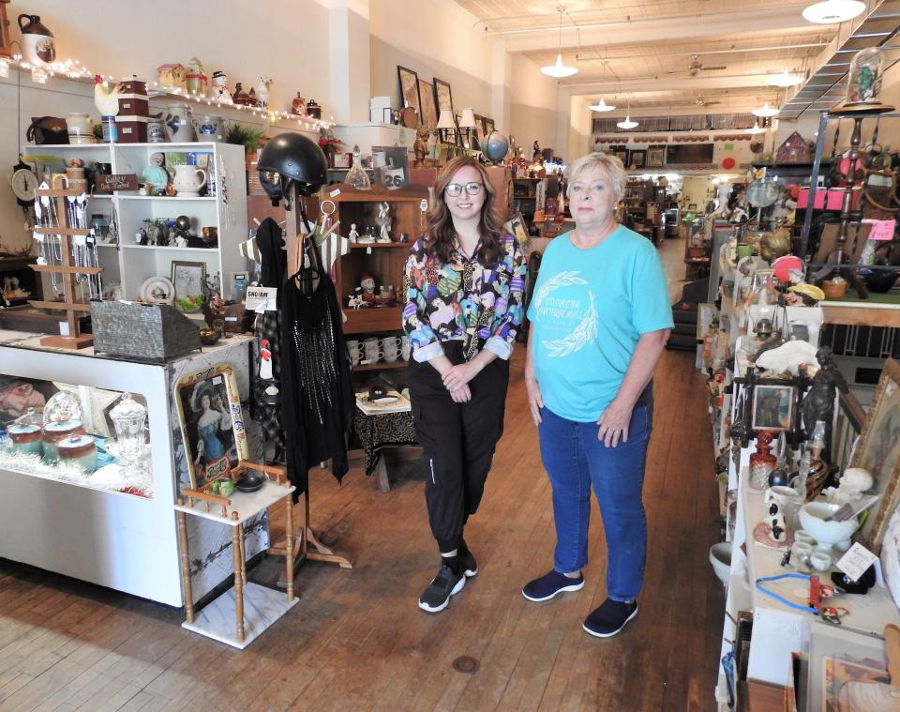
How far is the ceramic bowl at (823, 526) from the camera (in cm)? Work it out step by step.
Endpoints: (799, 525), (858, 525)
Physical size ≈ 12.1 cm
Size in the image = 858 - 799 = 59 px
Focal length ≈ 690 px
Depth = focal length × physical size / size in the image = 690 × 12.1 / 59 = 141.5 cm
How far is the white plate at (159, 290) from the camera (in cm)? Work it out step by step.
Endpoints: (138, 290), (175, 290)
Physical size ≈ 24.2 cm
Size in the image = 175 - 138 = 37 px
Depth = focal length × physical size / size in the image = 690 × 24.2 / 37 = 451.3 cm
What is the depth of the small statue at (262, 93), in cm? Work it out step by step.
Endpoints: (264, 78), (261, 108)
Physical size ≈ 26.3 cm
Size in the image = √((264 - 261)² + (108 - 78)²) = 30 px
Depth = focal length × physical size / size in the image = 690 × 26.3 / 30 = 604.9 cm
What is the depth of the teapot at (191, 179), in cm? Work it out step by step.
Endpoints: (172, 181), (206, 181)
Physical size ≈ 21.7 cm
Size in the image = 206 - 172 = 34 px
Depth = focal length × physical size / size in the image = 690 × 21.7 / 34 = 440.4 cm
